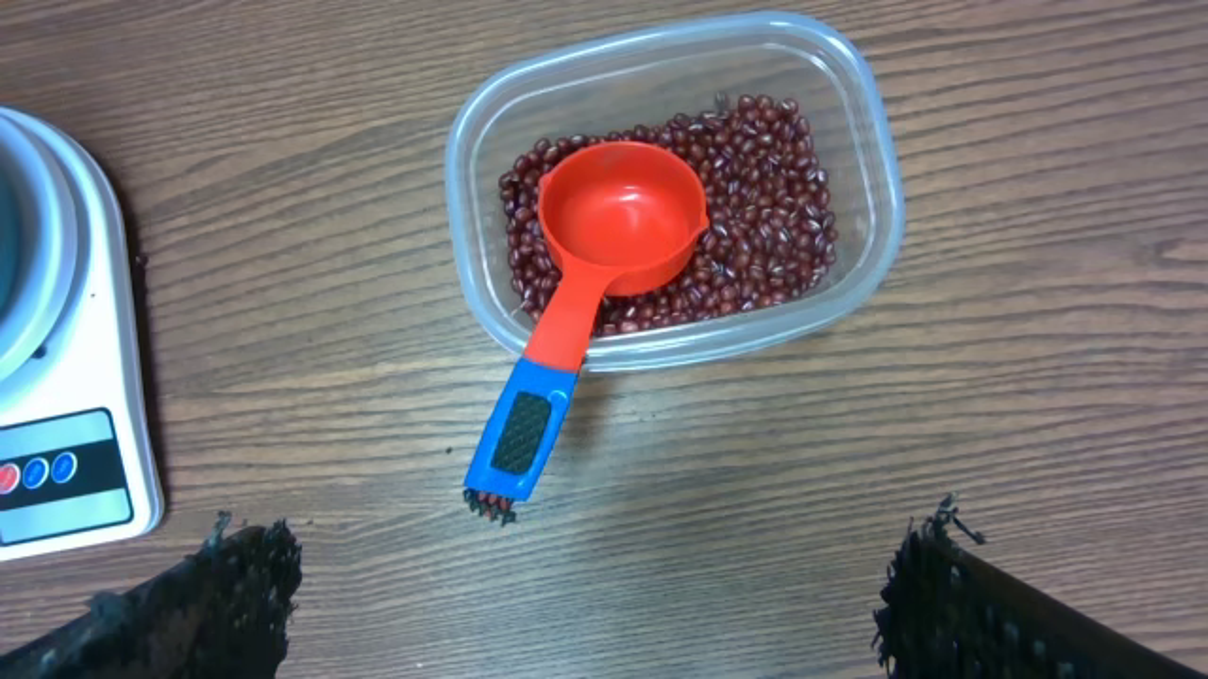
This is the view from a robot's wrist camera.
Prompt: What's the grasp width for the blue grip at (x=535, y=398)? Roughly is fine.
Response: 0.02 metres.

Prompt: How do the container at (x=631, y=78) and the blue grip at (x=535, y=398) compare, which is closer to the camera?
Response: The blue grip.

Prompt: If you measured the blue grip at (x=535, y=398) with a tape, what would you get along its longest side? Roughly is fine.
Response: 0.04 metres.

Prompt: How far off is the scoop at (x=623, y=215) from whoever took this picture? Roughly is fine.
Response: 0.26 metres.

